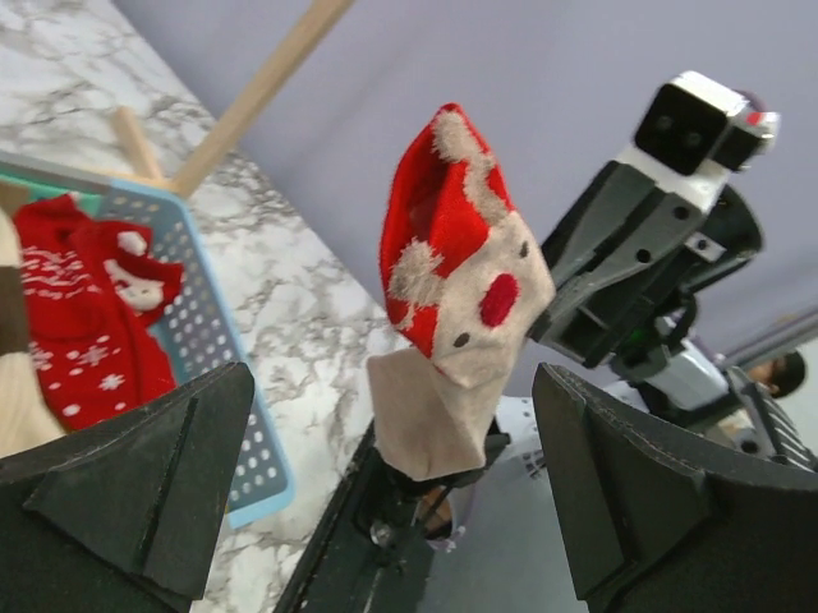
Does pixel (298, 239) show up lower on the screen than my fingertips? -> no
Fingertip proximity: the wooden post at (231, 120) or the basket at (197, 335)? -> the basket
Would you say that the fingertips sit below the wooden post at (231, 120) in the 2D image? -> yes
